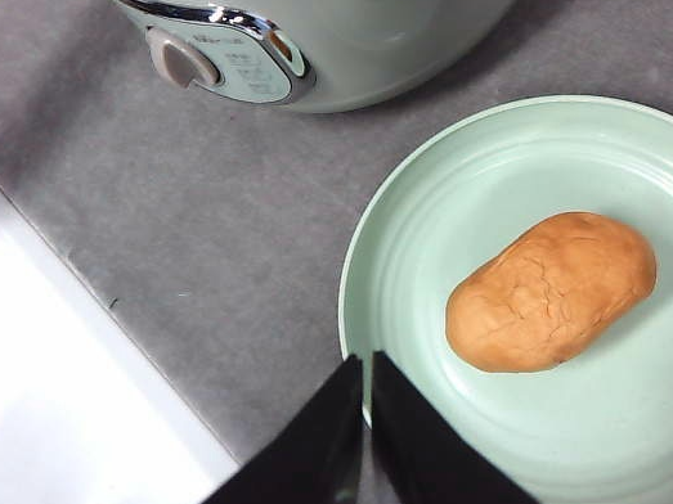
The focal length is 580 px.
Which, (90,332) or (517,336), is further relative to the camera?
(90,332)

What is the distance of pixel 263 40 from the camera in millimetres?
258

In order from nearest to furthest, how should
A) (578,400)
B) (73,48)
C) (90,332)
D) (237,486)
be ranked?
(237,486) < (578,400) < (90,332) < (73,48)

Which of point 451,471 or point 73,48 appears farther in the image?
point 73,48

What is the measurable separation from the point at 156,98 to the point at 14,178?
12.7 cm

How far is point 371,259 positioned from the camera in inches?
11.88

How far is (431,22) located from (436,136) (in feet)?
0.181

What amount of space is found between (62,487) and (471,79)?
33.7cm

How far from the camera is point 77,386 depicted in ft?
1.219

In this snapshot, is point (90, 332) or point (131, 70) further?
point (131, 70)

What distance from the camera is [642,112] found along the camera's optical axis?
26.0cm

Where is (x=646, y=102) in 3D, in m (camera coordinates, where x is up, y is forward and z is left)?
(0.076, 0.286, -0.156)

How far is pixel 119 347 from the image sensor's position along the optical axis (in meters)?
0.368

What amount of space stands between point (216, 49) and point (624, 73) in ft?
0.674

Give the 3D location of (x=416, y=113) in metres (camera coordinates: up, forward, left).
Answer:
(0.080, 0.333, -0.046)

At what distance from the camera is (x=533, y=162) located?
0.291 meters

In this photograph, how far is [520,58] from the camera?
12.48 inches

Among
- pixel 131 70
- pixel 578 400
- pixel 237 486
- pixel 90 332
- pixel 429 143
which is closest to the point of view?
pixel 237 486

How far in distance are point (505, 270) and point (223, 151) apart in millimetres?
214

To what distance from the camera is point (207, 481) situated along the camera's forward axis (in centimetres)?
32.3

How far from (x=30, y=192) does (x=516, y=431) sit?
36.8cm

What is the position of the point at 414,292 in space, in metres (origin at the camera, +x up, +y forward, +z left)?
(-0.021, 0.301, -0.041)

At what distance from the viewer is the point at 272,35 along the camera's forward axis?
257 mm
